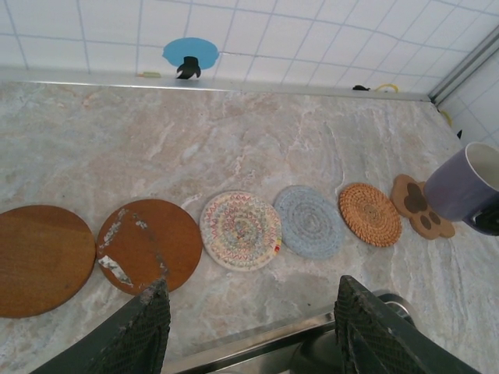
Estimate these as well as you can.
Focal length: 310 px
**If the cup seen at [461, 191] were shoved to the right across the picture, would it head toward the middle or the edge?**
the edge

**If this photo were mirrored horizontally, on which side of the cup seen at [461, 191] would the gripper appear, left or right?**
right

